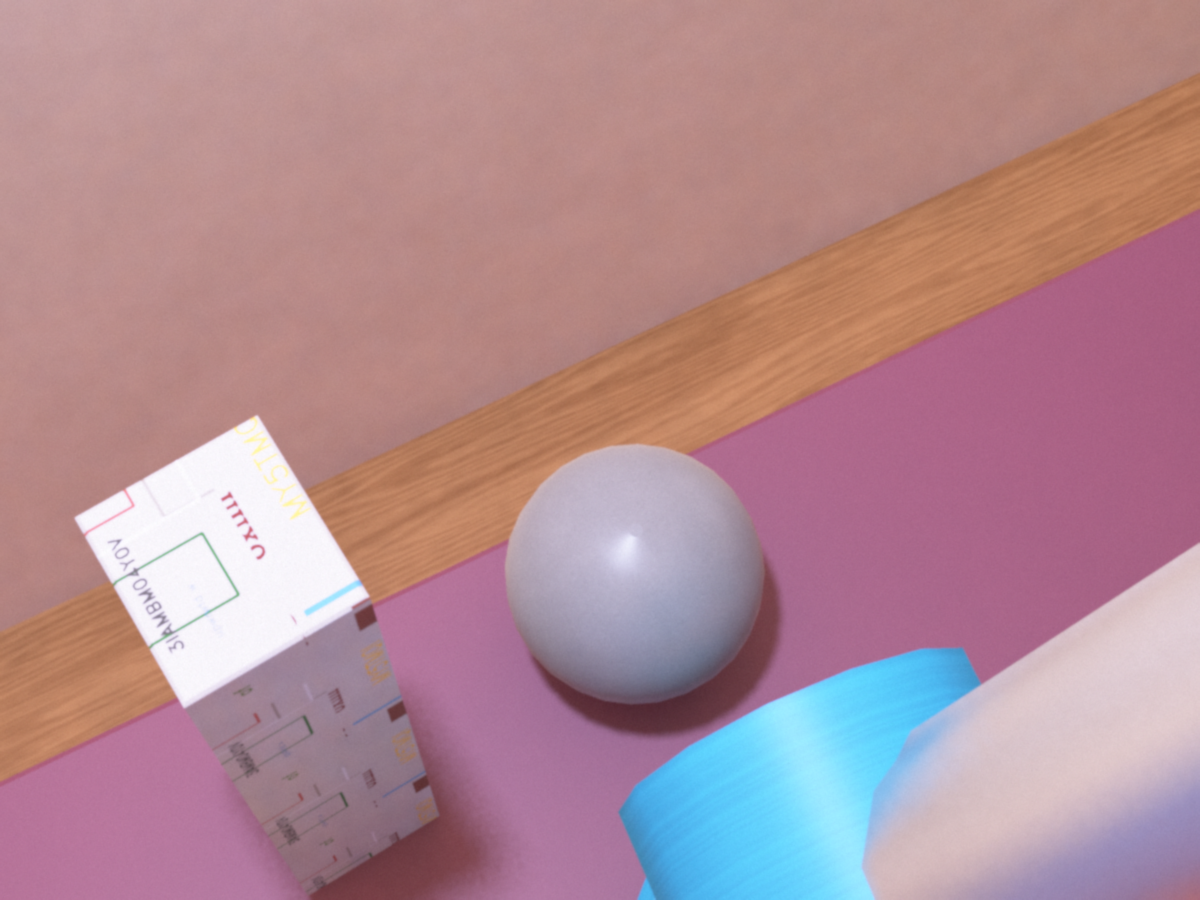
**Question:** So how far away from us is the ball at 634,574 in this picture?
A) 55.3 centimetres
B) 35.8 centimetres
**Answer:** A

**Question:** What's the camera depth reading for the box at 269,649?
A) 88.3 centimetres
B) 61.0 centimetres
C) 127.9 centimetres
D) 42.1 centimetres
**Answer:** D

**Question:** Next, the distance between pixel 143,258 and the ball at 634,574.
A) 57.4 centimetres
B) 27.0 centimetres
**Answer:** A

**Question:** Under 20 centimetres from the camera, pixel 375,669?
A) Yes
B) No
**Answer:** B

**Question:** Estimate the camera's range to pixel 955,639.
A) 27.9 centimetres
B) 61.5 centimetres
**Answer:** B

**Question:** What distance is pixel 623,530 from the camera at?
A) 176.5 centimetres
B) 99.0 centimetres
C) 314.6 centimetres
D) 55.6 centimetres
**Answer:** D

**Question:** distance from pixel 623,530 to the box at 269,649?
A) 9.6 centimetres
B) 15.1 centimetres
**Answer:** B

